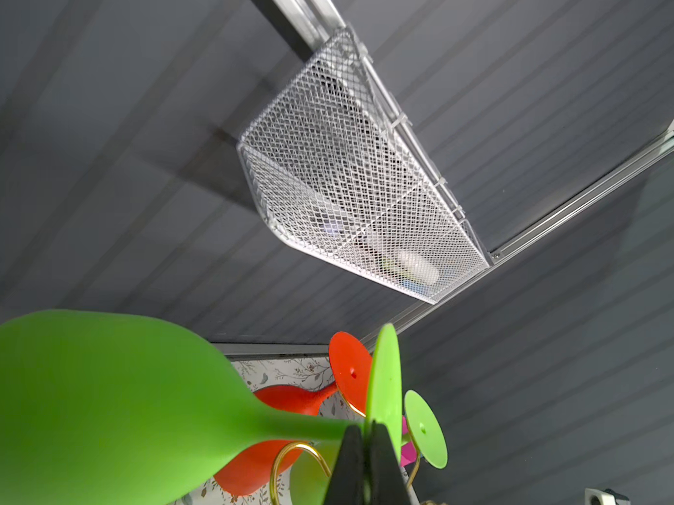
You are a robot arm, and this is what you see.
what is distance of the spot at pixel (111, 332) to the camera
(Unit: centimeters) 13.8 centimeters
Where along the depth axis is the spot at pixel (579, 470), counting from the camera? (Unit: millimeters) 674 millimeters
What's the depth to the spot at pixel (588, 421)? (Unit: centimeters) 68.2 centimeters
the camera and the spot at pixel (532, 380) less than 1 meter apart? Yes
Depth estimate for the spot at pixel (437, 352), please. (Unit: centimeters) 90.8 centimeters
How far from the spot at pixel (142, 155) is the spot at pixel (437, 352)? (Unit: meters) 0.836 meters
